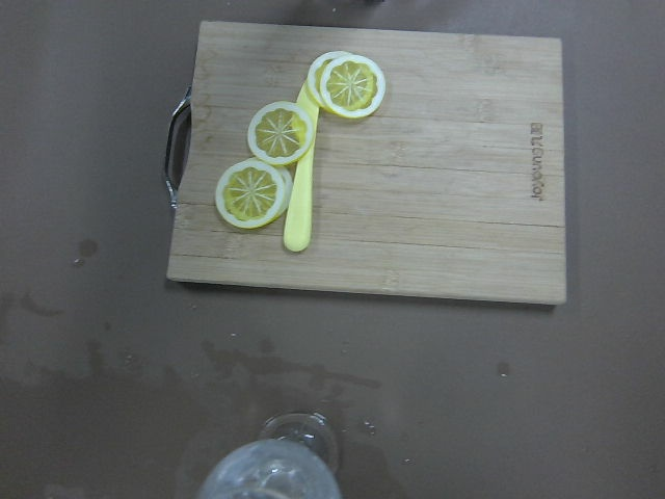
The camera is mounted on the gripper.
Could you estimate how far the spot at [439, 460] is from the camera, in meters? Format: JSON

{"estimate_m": 0.384}

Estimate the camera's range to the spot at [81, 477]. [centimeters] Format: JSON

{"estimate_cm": 38.5}

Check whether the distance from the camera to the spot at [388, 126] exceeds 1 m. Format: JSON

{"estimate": false}

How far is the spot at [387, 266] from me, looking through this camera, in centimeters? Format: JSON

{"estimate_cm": 39.7}

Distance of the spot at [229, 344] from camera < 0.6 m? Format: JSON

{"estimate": true}

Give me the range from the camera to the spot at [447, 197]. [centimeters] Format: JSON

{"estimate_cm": 40.7}

